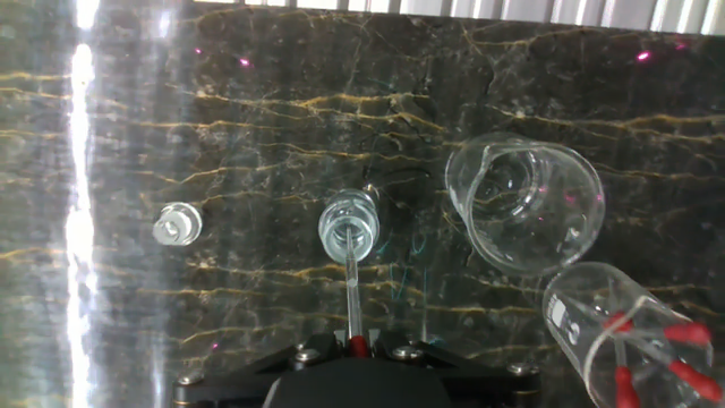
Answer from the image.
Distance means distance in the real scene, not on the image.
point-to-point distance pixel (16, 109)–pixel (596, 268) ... 48.9 cm
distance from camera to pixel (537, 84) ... 40.1 cm
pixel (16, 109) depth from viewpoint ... 40.8 cm
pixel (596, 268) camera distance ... 43.0 cm
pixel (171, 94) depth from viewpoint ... 40.4 cm
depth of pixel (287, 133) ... 41.1 cm
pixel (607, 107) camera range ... 40.4 cm
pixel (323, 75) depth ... 40.0 cm
